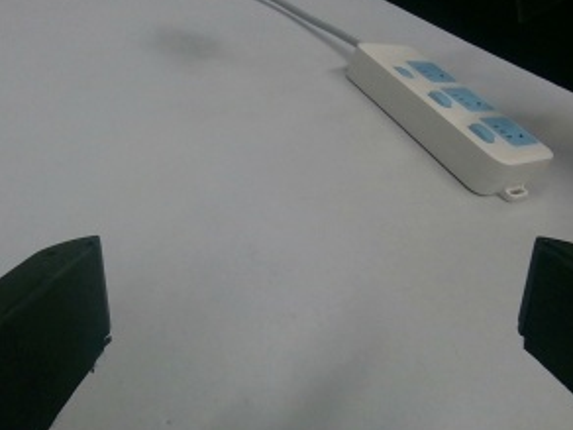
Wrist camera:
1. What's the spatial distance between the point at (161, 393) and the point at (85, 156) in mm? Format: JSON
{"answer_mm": 132}
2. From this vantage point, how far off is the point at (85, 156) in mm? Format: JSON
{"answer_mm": 216}
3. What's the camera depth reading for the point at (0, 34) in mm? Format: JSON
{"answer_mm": 275}
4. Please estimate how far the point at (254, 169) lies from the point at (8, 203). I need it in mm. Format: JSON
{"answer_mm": 123}
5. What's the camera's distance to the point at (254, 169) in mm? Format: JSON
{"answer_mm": 247}
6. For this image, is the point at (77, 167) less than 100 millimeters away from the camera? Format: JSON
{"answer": false}
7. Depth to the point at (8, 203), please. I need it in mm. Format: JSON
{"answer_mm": 181}
